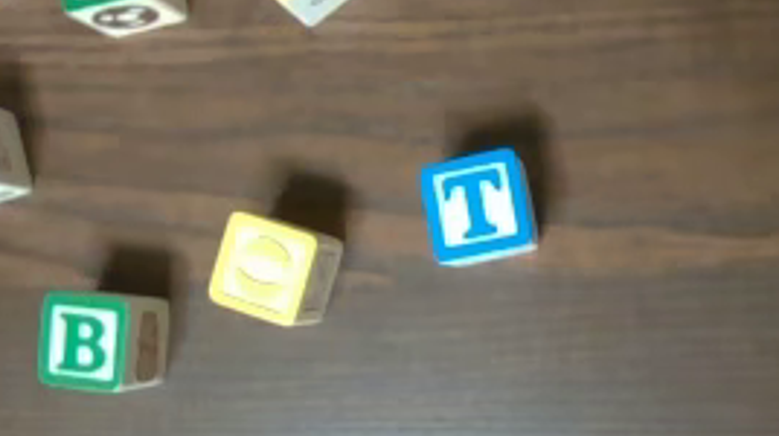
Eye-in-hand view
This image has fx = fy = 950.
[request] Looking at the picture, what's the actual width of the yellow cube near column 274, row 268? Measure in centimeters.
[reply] 3.8 cm
